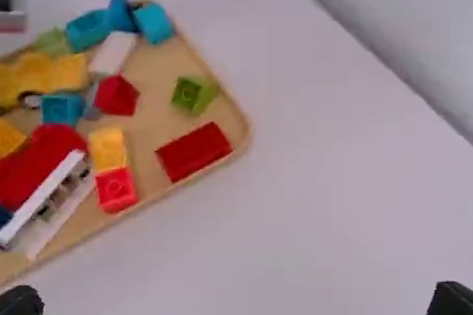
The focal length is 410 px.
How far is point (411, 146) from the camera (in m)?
0.393
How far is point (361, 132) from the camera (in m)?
0.406
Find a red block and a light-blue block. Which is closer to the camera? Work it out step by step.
Red block: pixel (187, 154), depth ≈ 38.0 cm
Light-blue block: pixel (152, 21), depth ≈ 47.2 cm
Depths: 38.0 < 47.2
Answer: red block
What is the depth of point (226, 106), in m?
0.430
